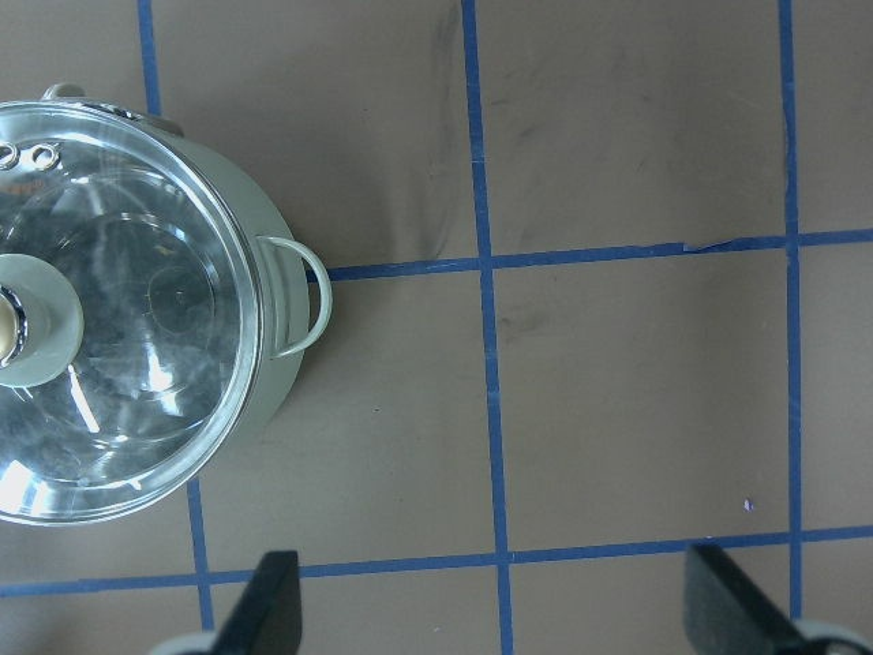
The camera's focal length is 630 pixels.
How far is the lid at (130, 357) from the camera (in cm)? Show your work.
Physical size ≈ 22.1 cm
Opposite edges: (130, 123), (130, 511)
Apparent size = 511 - 123 = 388 px
Depth = focal length × physical size / apparent size = 630 × 22.1 / 388 = 35.9 cm
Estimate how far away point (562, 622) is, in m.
0.514
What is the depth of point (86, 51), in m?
0.468
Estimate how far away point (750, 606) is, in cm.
11.6
